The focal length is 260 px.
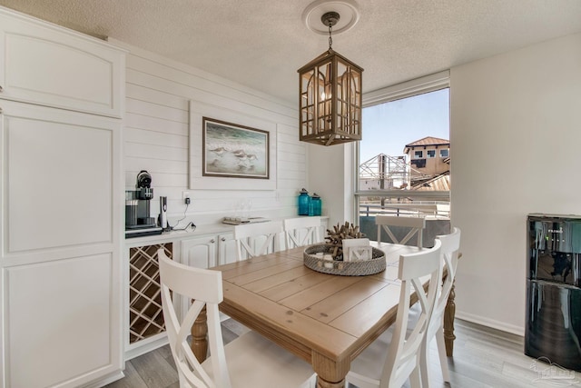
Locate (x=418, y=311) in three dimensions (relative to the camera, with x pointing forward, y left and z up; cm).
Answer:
(220, -108, -98)

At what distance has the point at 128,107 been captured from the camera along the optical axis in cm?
231

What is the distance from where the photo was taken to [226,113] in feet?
9.93

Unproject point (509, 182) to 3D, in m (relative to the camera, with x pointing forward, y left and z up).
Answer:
(2.40, -2.01, 0.11)

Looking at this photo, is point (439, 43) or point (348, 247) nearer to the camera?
point (348, 247)

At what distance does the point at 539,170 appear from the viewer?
227cm

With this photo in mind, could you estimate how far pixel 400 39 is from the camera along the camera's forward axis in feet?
7.20

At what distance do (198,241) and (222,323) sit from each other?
3.00 feet

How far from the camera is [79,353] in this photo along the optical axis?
168cm

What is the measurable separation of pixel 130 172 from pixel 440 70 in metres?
3.26

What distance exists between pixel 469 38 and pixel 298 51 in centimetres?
144

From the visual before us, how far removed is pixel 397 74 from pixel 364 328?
9.10 feet

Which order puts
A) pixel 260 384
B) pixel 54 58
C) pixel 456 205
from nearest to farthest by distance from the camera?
pixel 260 384, pixel 54 58, pixel 456 205

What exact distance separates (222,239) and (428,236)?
2364 mm

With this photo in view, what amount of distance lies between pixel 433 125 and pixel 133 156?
316cm

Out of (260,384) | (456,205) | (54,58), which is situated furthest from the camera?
(456,205)

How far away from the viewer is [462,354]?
205 centimetres

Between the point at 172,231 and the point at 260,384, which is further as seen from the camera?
the point at 172,231

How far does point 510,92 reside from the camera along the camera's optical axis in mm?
2408

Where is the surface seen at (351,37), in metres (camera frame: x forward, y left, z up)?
(2.17, -0.51, 1.29)

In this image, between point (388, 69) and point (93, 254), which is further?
point (388, 69)

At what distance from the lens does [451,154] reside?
2.75m

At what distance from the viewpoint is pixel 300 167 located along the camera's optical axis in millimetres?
4008
